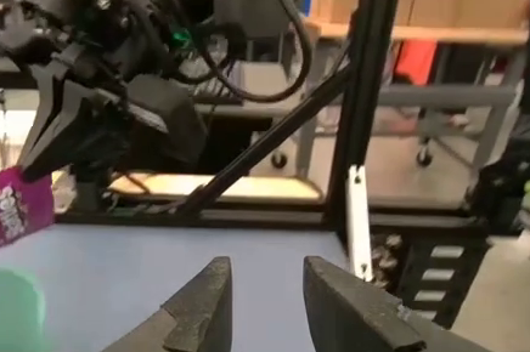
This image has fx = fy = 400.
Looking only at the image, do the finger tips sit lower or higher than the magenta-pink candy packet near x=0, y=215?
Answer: In the image, the finger tips appear lower than the magenta-pink candy packet near x=0, y=215.
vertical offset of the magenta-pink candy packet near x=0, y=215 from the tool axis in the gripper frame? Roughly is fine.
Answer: It's 4 centimetres down in the gripper's frame.
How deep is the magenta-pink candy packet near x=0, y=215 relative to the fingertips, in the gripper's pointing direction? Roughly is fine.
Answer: Roughly 16 centimetres ahead of the tips.
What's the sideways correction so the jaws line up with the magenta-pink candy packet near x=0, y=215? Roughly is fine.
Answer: It's 17 centimetres left.
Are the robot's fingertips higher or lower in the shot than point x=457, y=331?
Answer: In the shot, the robot's fingertips appear higher than point x=457, y=331.
